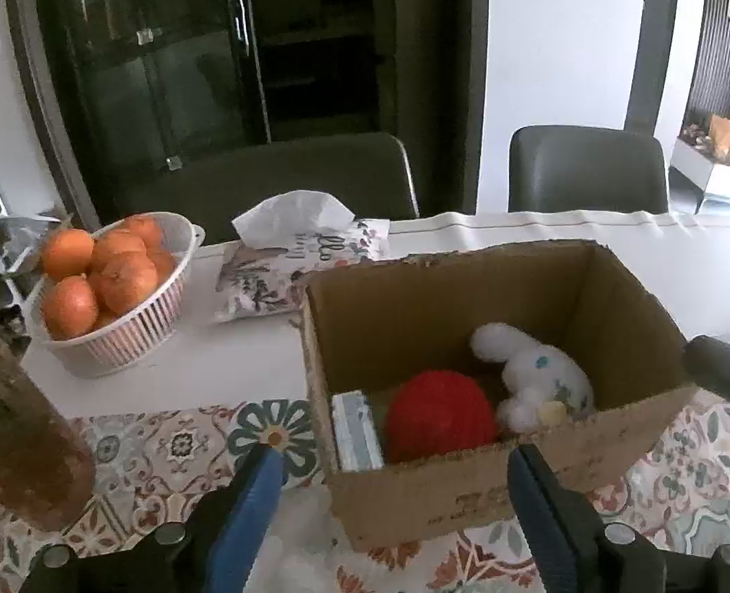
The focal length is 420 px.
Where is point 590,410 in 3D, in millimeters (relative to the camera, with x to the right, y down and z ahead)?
(178, 87, 292)

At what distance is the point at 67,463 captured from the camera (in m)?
0.301

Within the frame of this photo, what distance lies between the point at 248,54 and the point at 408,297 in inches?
49.96

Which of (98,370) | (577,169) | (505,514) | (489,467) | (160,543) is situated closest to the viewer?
(160,543)

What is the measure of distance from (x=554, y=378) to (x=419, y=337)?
0.112 m

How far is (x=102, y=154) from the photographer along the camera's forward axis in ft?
4.403

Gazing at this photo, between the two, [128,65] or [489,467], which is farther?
[128,65]

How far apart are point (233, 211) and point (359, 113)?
1.085 metres

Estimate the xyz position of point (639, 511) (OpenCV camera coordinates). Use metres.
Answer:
(0.230, 0.176, 0.267)

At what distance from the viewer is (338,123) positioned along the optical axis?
1.525 meters

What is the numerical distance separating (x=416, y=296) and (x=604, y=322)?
0.515ft

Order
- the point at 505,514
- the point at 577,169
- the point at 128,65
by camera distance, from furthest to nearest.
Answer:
the point at 128,65, the point at 577,169, the point at 505,514

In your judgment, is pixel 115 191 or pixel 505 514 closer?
pixel 505 514

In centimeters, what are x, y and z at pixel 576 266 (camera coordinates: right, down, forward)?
(16.8, -2.8, 30.9)

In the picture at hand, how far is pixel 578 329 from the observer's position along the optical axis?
1.117 ft

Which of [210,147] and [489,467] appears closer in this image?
[489,467]

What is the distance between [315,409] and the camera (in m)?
0.204

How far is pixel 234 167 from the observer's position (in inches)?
23.28

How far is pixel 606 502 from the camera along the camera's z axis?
0.919 feet

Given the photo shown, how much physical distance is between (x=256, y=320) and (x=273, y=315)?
0.066 feet

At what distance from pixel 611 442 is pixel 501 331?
0.135 m

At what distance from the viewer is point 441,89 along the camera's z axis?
57.27 inches

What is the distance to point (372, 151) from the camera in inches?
23.37
